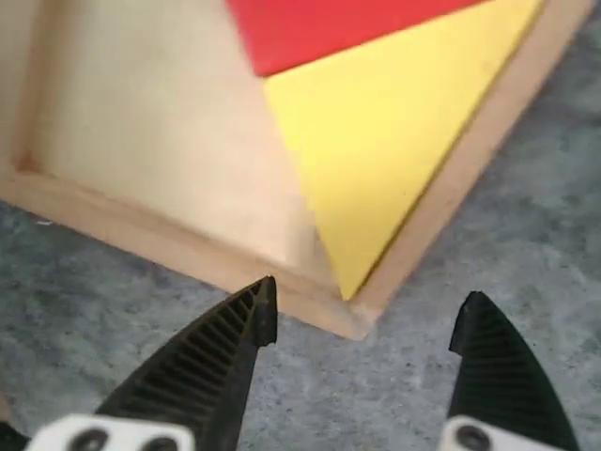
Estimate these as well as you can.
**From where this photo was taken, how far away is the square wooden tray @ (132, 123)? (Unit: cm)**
13.1 centimeters.

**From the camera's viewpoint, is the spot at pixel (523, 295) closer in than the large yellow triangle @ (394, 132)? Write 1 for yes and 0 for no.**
0

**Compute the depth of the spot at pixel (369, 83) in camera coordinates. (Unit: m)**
0.117 meters.

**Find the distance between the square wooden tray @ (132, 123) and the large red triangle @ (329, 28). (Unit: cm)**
6.5 centimeters.

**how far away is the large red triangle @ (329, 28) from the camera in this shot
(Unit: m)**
0.111 meters.

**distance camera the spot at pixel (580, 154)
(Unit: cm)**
12.4 centimeters.

